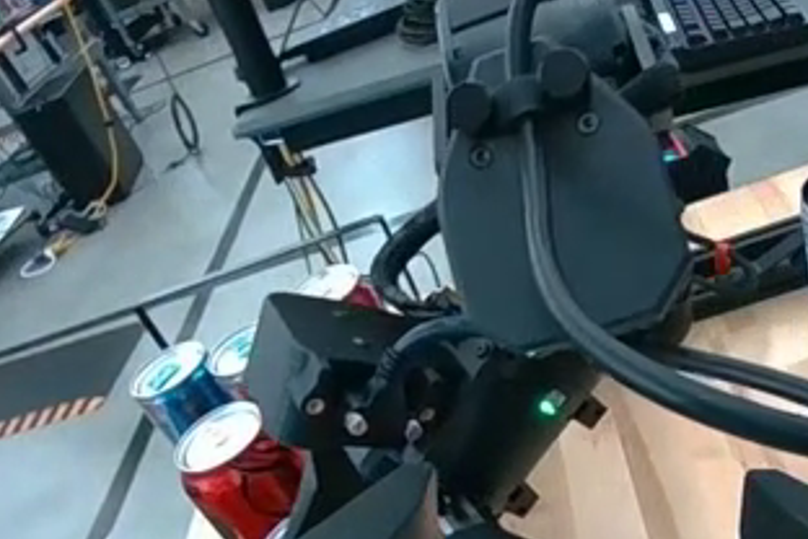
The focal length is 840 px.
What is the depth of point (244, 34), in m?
1.024
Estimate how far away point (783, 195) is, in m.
0.770
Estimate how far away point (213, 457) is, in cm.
45.9
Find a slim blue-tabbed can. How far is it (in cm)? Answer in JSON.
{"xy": [177, 389], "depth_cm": 51.4}
